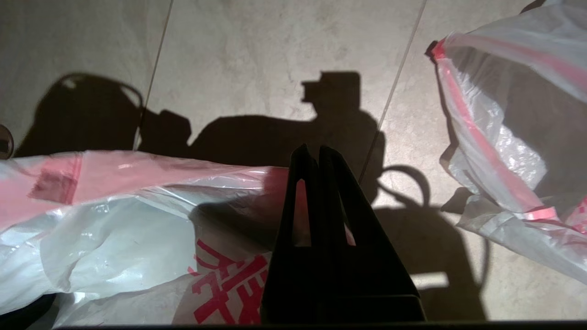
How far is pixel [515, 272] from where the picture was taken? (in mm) 349 mm
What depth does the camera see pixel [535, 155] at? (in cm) 33.0 cm
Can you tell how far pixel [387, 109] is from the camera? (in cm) 35.4 cm
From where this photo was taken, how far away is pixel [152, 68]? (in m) 0.397 m
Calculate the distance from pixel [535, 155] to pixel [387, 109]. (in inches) 6.8 in
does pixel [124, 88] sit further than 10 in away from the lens Yep
